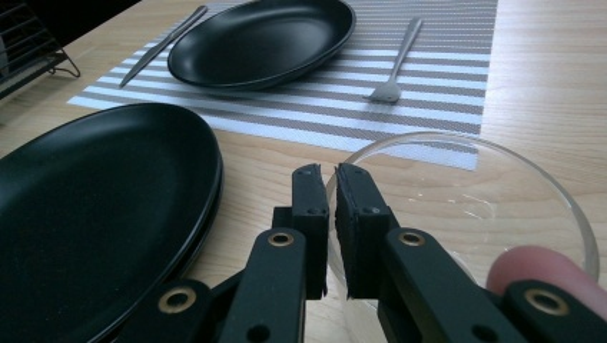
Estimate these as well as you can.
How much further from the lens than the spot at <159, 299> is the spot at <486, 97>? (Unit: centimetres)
The front-to-back separation from the spot at <159, 299> back to the spot at <486, 97> is 19.1cm.

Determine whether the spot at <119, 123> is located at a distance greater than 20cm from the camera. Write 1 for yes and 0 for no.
1

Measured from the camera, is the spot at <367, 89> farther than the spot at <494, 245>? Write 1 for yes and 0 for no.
1

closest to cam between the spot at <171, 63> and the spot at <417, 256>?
From the camera's viewpoint, the closer of the spot at <171, 63> and the spot at <417, 256> is the spot at <417, 256>.

